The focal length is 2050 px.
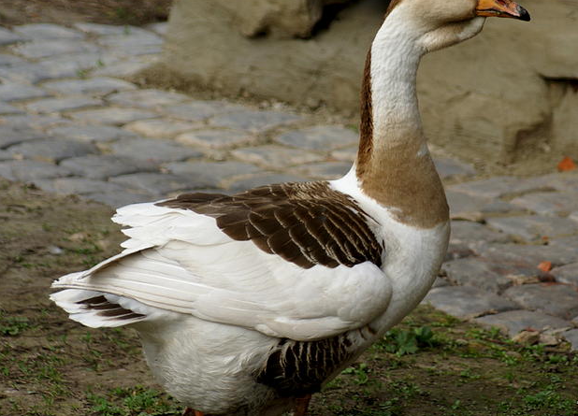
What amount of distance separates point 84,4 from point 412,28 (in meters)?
12.5

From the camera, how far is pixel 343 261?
6.27 metres

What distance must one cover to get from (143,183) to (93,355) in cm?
343

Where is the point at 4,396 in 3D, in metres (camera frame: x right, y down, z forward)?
(-1.00, 0.66, 7.20)

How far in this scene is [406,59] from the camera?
6.77 metres

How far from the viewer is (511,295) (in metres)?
9.33

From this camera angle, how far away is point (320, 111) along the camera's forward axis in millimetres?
14437

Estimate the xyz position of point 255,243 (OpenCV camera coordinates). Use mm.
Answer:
(-102, 109, 6294)

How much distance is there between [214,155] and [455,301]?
11.9 feet

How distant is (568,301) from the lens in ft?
30.1

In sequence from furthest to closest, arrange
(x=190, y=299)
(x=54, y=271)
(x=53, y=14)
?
(x=53, y=14), (x=54, y=271), (x=190, y=299)

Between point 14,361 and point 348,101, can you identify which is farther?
point 348,101

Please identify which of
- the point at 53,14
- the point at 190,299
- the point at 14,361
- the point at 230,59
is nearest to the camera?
the point at 190,299

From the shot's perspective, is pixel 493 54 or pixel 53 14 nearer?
pixel 493 54

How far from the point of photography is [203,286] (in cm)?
613

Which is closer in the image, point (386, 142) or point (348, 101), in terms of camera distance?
point (386, 142)

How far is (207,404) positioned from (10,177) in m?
5.15

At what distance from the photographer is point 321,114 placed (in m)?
14.3

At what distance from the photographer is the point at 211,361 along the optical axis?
6207 millimetres

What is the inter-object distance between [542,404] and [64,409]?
1.77 metres

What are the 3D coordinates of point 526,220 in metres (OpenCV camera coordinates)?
(1.28, 0.07, 11.03)

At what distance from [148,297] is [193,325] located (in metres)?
0.19

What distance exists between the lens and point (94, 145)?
12.6 m
